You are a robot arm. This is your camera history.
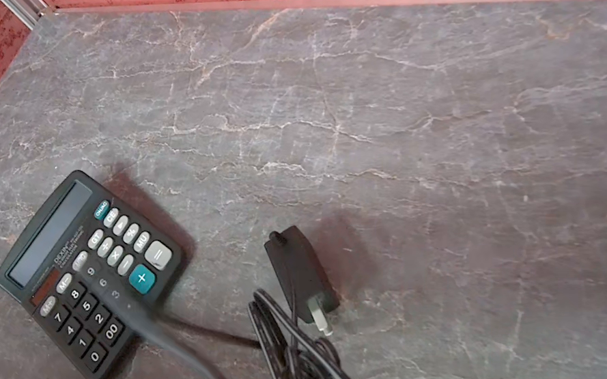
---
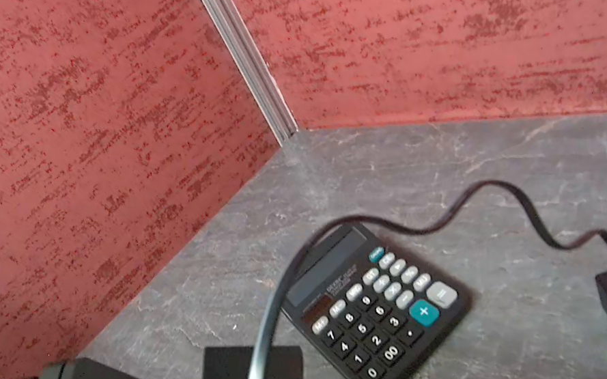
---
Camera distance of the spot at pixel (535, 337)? 36.1 centimeters.
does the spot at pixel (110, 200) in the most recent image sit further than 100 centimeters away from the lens No.
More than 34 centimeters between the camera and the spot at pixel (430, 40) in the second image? Yes.
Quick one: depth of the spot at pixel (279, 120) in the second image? 90.2 centimeters.
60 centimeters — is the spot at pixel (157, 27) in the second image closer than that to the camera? No.
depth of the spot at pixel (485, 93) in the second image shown 62.0 centimeters.
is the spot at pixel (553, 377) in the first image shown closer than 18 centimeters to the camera No.
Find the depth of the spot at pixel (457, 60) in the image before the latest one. 36.8 centimeters.
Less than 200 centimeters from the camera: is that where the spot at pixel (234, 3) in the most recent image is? Yes.
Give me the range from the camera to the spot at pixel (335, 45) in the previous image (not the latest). 41.9 centimeters.
